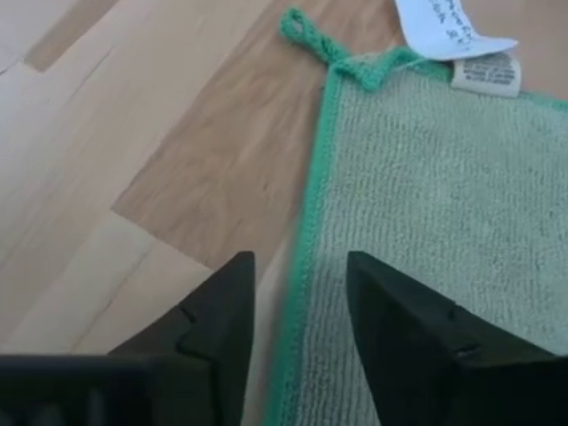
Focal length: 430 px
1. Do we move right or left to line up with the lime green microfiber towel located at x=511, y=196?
right
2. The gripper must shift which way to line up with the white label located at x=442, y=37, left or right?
right
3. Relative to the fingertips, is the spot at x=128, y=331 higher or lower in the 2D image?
lower
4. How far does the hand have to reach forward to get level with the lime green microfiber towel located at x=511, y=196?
4.0 cm
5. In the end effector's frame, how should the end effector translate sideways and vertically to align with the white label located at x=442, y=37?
right 6.1 cm, then up 5.3 cm
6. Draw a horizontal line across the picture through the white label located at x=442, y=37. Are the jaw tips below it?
yes
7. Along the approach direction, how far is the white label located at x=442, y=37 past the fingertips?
8.4 cm
